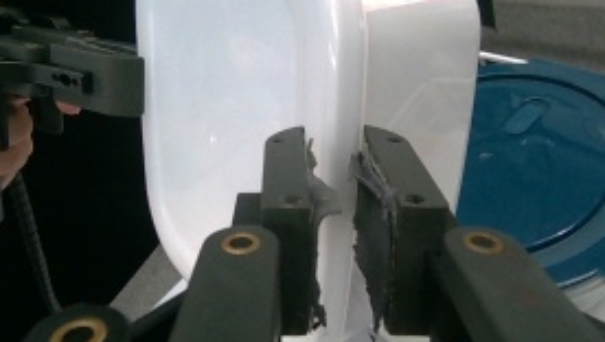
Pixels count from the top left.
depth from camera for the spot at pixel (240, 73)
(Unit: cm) 17.1 cm.
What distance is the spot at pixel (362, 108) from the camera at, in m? 0.120 m.
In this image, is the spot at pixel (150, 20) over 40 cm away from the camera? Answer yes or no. No.
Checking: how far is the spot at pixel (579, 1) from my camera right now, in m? 1.617 m.
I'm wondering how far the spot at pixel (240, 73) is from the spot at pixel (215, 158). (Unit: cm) 3.9 cm.
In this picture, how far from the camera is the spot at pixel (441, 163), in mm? 188 mm.
